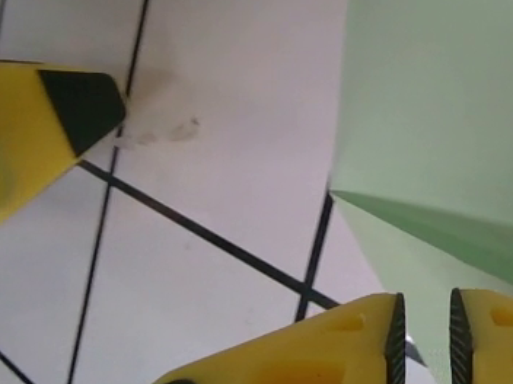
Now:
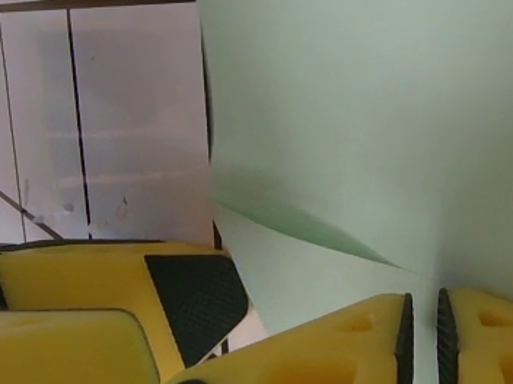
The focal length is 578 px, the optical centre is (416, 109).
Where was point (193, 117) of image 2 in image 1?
[336, 60]
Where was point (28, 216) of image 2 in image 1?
out of view
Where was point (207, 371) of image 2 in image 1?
on the gripper
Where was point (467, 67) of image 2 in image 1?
out of view
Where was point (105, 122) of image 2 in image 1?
[187, 43]
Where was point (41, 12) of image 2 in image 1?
out of view
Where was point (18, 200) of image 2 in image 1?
out of view
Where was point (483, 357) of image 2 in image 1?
on the gripper
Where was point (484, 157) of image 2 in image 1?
out of view
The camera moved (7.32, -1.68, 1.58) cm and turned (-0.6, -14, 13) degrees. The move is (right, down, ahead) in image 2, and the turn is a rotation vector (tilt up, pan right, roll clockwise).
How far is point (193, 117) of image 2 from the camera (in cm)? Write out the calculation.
Same point in image 1: (336, 60)
Lens distortion: small
With the camera's turn undone = (336, 60) rotated by (0.6, 14, -13) degrees = (467, 57)
Parallax in x = 467 - 193 = 274 px
Pixels from centre = 467 - 416 = 51 px
Depth = (focal length · move right - pixels from centre · move ahead) / parallax = (578 · 7.32 - 51 · 1.58) / 274 = (4230.96 - 80.58) / 274 = 4150.38 / 274 = 15.1 cm
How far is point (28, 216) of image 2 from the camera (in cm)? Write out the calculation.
Same point in image 1: out of view, so can't triangulate
Depth by eye ≈ 28.0 cm
